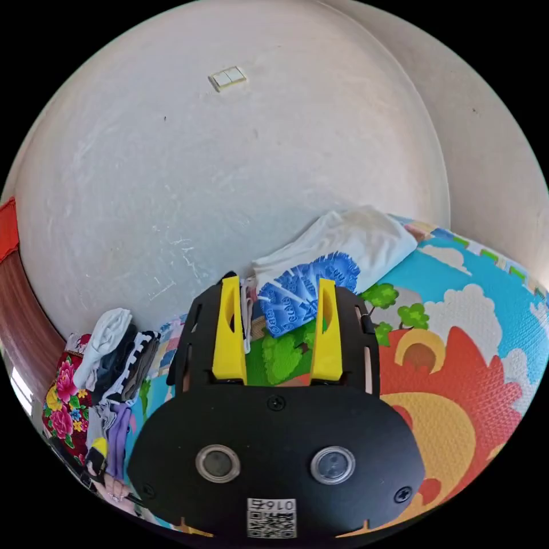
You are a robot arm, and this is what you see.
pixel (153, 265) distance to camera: 52 centimeters
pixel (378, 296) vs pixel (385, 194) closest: Pixel (378, 296)
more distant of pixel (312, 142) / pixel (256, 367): Pixel (312, 142)
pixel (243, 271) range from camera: 61 centimeters
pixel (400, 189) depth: 58 centimeters
